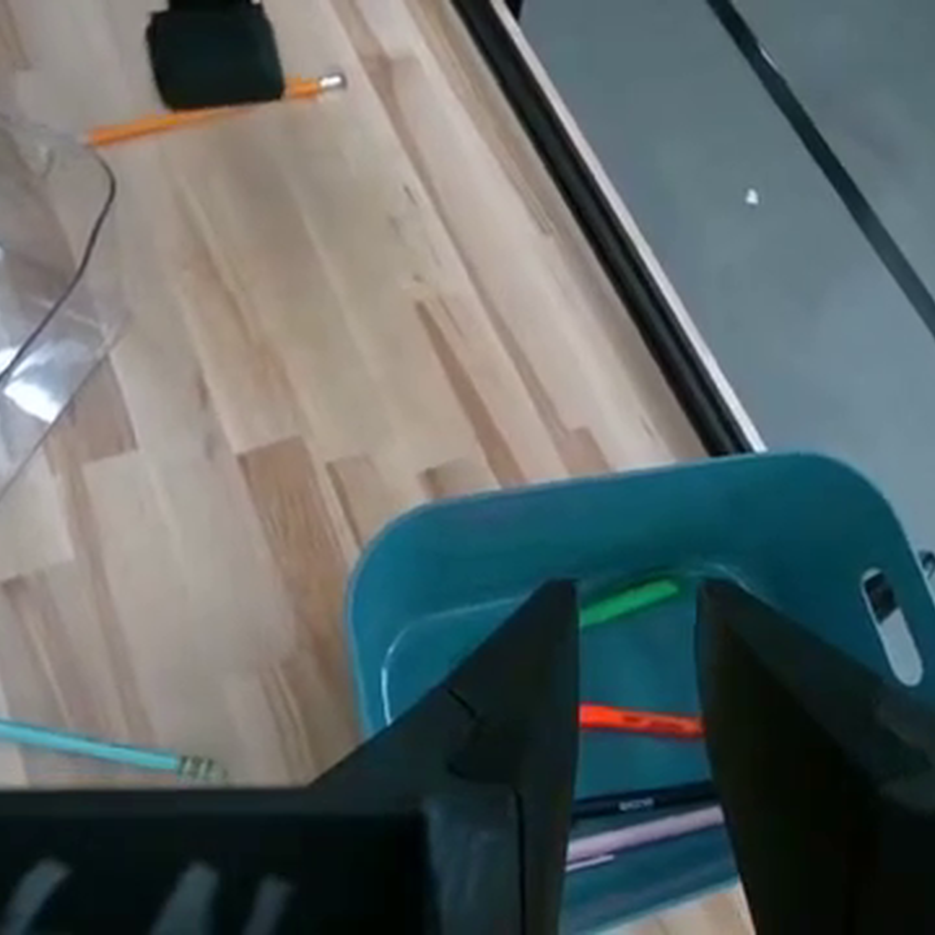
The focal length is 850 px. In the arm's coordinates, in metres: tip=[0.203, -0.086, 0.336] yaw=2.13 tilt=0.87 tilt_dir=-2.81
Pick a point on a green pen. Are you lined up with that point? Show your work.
Green pen: pixel (629, 603)
Spot straight below the gripper: (404, 830)
Error right in the picture: about 0.118 m
Error up in the picture: about 0.124 m
Picture right, in the arm's axes = (cos(yaw), sin(yaw)) = (cos(2.13), sin(2.13)) = (-0.531, 0.848)
Picture up, in the arm's axes = (-sin(yaw), cos(yaw)) = (-0.848, -0.531)
Move = error right * picture right + error up * picture up = 0.118 * (-0.531, 0.848) + 0.124 * (-0.848, -0.531) = (-0.168, 0.034) m
Goal = tip + move = (0.203, -0.086) + (-0.168, 0.034) = (0.035, -0.052) m
Distance to move = sqrt((-0.168)^2 + 0.034^2) = 0.171 m
Lined up (within 0.02 m)? 0.171 >= 0.02, so no
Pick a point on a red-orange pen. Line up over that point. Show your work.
Red-orange pen: pixel (629, 720)
Spot straight below the gripper: (404, 830)
Error right in the picture: about 0.118 m
Error up in the picture: about 0.059 m
Picture right, in the arm's axes = (cos(yaw), sin(yaw)) = (cos(2.13), sin(2.13)) = (-0.531, 0.848)
Picture up, in the arm's axes = (-sin(yaw), cos(yaw)) = (-0.848, -0.531)
Move = error right * picture right + error up * picture up = 0.118 * (-0.531, 0.848) + 0.059 * (-0.848, -0.531) = (-0.113, 0.069) m
Goal = tip + move = (0.203, -0.086) + (-0.113, 0.069) = (0.090, -0.017) m
Distance to move = sqrt((-0.113)^2 + 0.069^2) = 0.132 m
Lined up to begin with (within 0.02 m)? 0.132 >= 0.02, so no
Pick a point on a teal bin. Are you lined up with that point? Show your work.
Teal bin: pixel (811, 507)
Spot straight below the gripper: (404, 830)
Error right in the picture: about 0.196 m
Error up in the picture: about 0.159 m
Picture right, in the arm's axes = (cos(yaw), sin(yaw)) = (cos(2.13), sin(2.13)) = (-0.531, 0.848)
Picture up, in the arm's axes = (-sin(yaw), cos(yaw)) = (-0.848, -0.531)
Move = error right * picture right + error up * picture up = 0.196 * (-0.531, 0.848) + 0.159 * (-0.848, -0.531) = (-0.239, 0.082) m
Goal = tip + move = (0.203, -0.086) + (-0.239, 0.082) = (-0.036, -0.004) m
Distance to move = sqrt((-0.239)^2 + 0.082^2) = 0.253 m
Lined up (within 0.02 m)? 0.253 >= 0.02, so no
